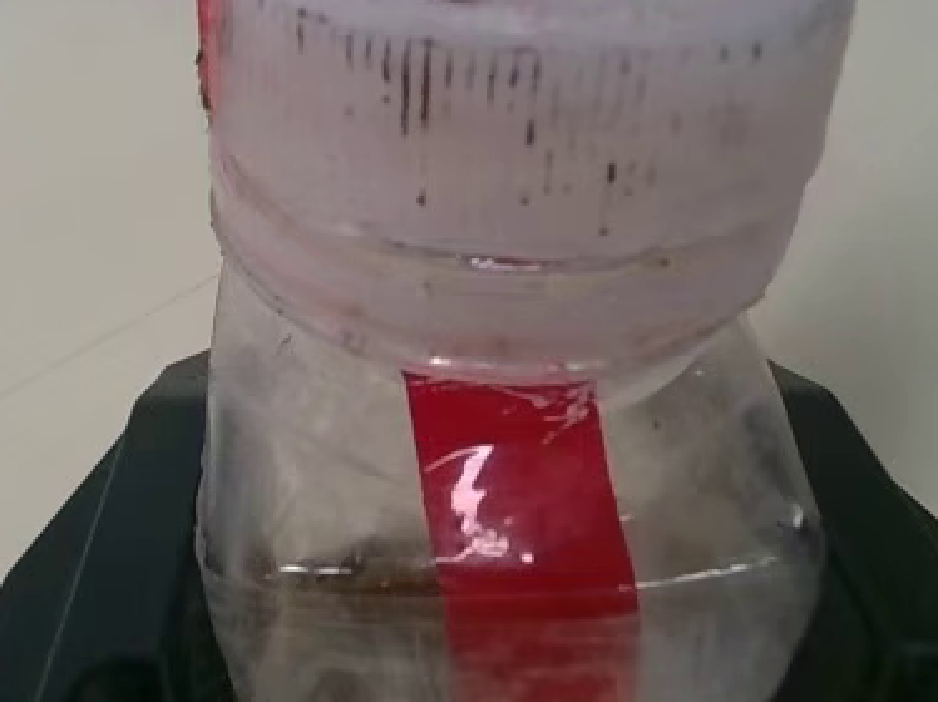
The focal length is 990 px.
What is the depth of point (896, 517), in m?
0.065
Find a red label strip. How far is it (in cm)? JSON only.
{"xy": [522, 520], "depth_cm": 5.9}
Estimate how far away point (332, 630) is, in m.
0.060
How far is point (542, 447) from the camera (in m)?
0.059
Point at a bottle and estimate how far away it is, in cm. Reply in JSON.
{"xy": [595, 545], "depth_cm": 5.8}
